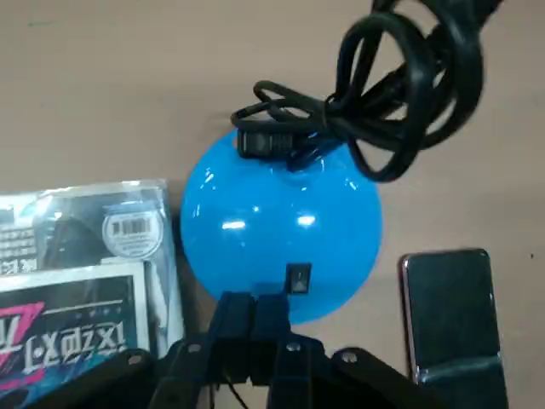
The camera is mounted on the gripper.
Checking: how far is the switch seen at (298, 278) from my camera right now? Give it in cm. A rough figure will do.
19
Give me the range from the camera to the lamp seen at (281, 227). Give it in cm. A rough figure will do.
22
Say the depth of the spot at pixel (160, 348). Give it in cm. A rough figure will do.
20
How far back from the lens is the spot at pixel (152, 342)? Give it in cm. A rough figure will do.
20
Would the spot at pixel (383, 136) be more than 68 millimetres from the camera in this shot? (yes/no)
yes
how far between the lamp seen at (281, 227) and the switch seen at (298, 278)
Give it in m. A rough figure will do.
0.04
